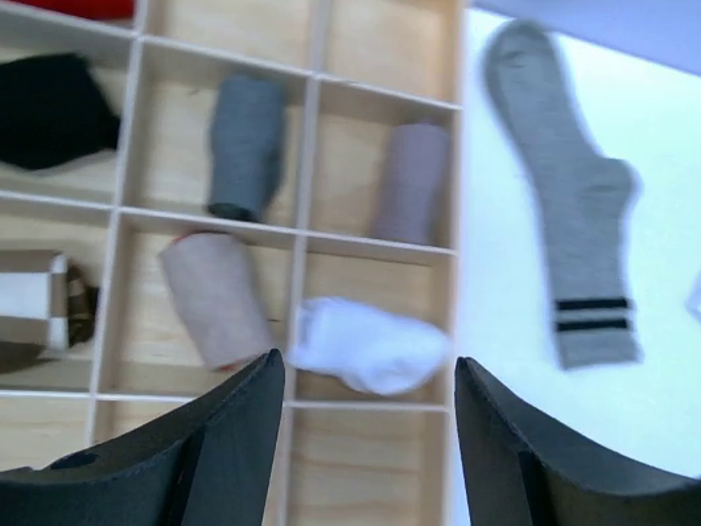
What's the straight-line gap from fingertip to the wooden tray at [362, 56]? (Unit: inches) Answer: approx. 13.3 inches
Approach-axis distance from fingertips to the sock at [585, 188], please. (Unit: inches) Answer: approx. 11.3 inches
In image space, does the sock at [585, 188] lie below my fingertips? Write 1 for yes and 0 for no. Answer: 0
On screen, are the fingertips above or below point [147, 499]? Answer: above
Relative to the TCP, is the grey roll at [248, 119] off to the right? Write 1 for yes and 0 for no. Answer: 0
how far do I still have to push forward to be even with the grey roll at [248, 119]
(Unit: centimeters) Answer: approx. 22.0 centimeters
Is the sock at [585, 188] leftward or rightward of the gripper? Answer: right
